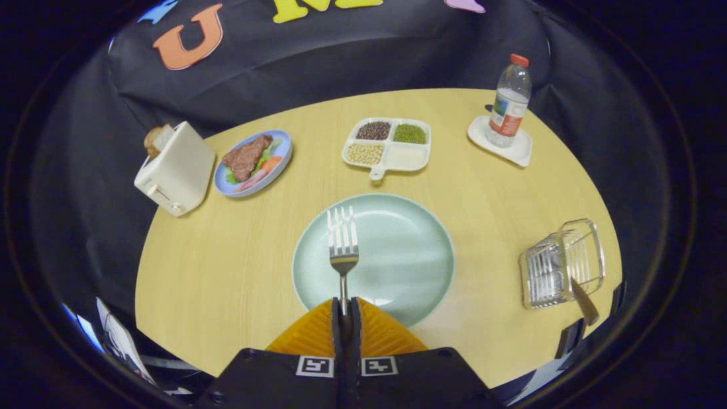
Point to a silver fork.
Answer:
[342,243]

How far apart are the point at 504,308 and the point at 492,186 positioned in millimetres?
225

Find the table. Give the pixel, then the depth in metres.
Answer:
(214, 276), 0.282 metres

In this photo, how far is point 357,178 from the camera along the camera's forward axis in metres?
0.370

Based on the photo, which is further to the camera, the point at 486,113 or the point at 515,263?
the point at 486,113

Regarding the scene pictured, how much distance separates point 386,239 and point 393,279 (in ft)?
0.212

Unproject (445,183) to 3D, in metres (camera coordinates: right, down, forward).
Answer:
(0.136, -0.040, 0.335)

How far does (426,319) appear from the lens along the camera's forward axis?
21.4 centimetres

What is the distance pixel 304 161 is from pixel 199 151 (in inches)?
11.14

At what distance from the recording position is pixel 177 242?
0.342 m

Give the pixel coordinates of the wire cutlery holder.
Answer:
[561,263]

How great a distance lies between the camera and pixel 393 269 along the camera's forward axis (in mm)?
260

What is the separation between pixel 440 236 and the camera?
0.864 ft

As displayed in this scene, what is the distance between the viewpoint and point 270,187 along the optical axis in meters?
0.390

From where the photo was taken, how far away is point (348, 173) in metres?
0.381

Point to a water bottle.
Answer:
(509, 100)

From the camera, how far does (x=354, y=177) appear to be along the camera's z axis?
1.224 ft

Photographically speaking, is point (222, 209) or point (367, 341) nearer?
point (367, 341)

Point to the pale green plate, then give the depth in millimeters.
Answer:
(406, 256), 267 millimeters

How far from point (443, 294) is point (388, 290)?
0.226ft

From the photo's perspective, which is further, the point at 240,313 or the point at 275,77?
the point at 275,77

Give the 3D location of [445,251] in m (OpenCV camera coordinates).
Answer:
(0.105, 0.068, 0.252)
